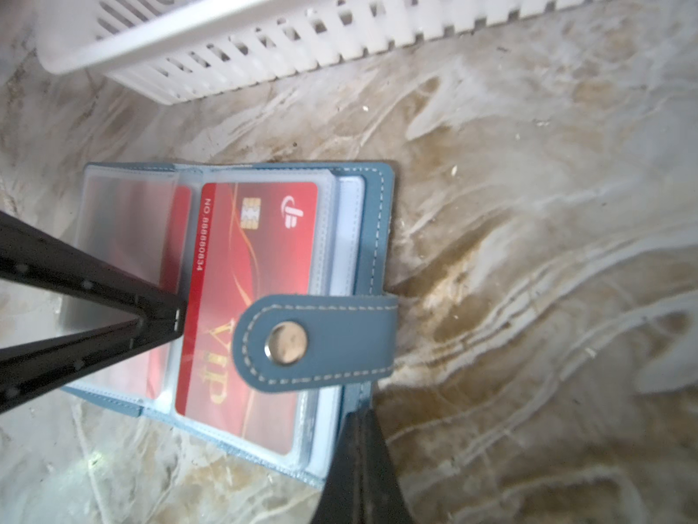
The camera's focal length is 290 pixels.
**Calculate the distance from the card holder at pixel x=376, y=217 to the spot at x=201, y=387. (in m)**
Approximately 0.089 meters.

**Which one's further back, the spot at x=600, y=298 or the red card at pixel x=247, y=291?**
The red card at pixel x=247, y=291.

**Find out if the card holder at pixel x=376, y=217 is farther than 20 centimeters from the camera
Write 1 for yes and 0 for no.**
0

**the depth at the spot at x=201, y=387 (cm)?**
Approximately 11.4 centimeters.

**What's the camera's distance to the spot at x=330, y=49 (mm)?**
Approximately 105 millimeters.

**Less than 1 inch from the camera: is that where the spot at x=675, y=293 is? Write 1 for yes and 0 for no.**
0

